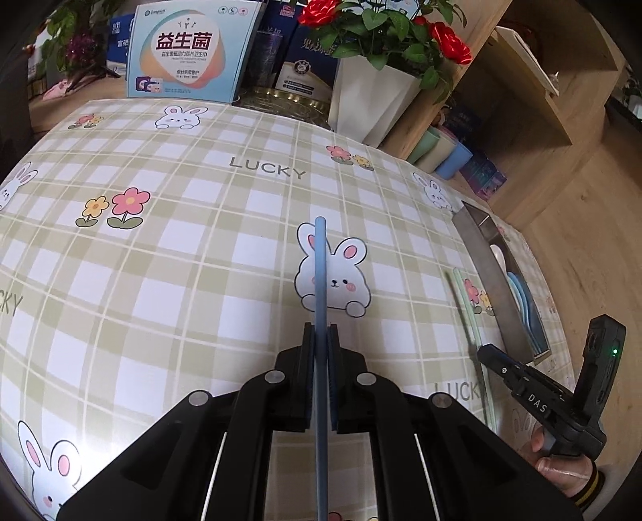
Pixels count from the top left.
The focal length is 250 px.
Of the spot at (254,410) and the spot at (362,188), which one is farther from the camera?
A: the spot at (362,188)
B: the spot at (254,410)
A

Is the spot at (421,145) more distant from the camera than 30cm?
A: Yes
B: No
A

Relative to the spot at (198,211), how far back does the spot at (480,88) sit?
A: 47.9cm
B: 32.5cm
B

Could you estimate how far the spot at (216,362) is from the camera?
A: 58.6cm
B: 28.9cm
C: 118.8cm
D: 14.3cm
D

Taking depth into account, what's the distance between the spot at (362,188) and the spot at (248,199)?
A: 16.1cm
B: 7.8cm
A

